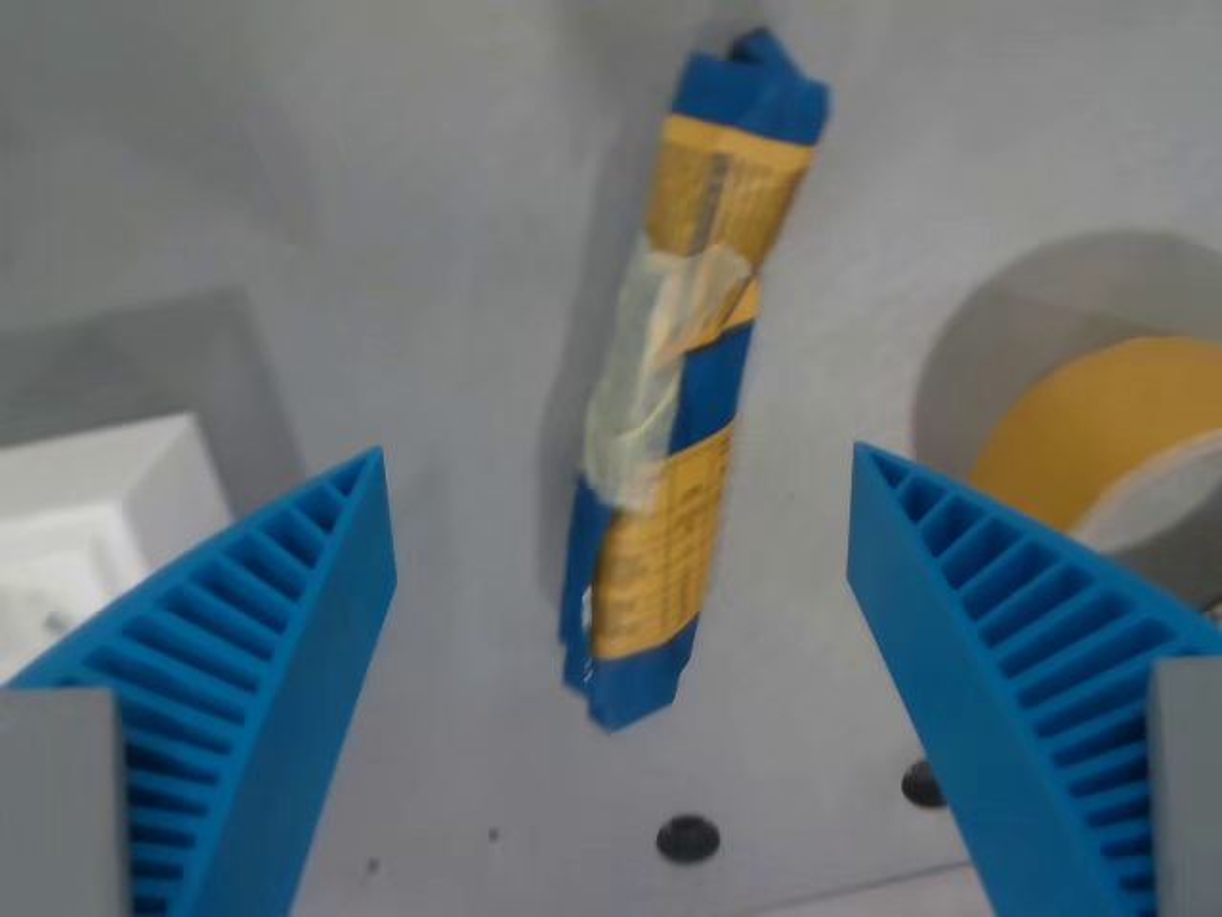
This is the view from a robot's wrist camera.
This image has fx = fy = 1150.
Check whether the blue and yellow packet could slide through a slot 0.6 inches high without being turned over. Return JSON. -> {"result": false}
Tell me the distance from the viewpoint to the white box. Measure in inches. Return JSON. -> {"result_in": 9.3}
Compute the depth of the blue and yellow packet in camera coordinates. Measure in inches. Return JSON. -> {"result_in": 8.6}
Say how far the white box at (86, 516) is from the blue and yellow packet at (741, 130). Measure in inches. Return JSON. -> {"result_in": 6.0}
